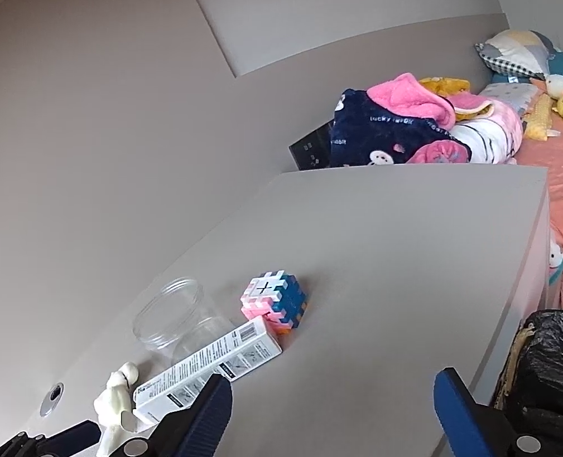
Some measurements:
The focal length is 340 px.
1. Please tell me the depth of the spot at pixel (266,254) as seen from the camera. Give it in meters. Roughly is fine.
0.42 meters.
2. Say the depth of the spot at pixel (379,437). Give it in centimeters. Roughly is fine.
17 centimeters.
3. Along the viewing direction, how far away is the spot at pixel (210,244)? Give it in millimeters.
544 millimeters.
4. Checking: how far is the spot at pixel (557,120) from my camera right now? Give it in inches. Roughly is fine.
40 inches.
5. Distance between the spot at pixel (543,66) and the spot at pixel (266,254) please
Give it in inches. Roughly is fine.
69 inches.
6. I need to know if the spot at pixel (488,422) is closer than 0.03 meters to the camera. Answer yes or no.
No.
